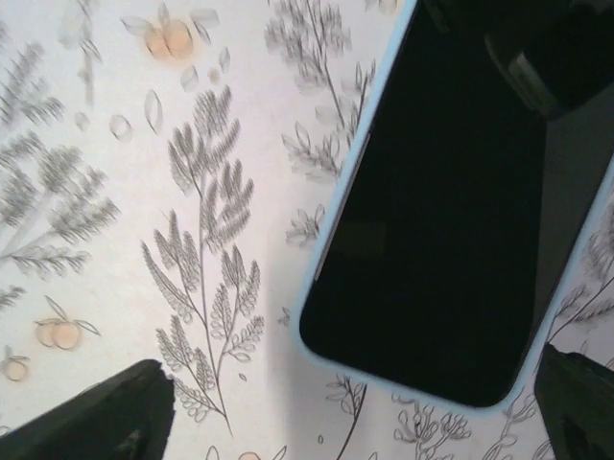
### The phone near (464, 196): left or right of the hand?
Right.

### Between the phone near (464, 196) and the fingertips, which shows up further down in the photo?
In the photo, the fingertips appear further down.

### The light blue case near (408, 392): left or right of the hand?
Right.

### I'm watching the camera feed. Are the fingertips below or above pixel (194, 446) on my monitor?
In the image, the fingertips are above pixel (194, 446).

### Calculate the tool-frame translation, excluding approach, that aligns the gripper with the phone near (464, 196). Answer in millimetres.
The in-plane displacement from the gripper axis to the phone near (464, 196) amounts to 30 mm to the right and 28 mm up.

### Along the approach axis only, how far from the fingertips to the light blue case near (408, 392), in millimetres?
29 mm ahead.

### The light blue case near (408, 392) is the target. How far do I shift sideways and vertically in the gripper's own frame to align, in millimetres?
It's 15 mm to the right and 34 mm down in the gripper's frame.

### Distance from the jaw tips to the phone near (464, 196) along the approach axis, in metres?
It's 0.047 m.

